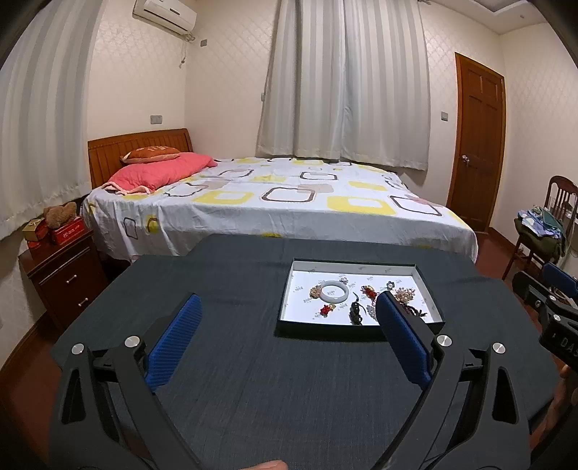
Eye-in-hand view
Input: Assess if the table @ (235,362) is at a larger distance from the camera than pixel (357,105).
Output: no
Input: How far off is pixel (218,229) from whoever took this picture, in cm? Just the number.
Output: 81.7
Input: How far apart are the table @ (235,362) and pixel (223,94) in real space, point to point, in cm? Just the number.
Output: 235.5
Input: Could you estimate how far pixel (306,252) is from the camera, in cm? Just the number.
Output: 67.7
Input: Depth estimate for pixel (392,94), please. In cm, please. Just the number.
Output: 159.2
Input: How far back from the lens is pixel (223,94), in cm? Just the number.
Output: 190.2
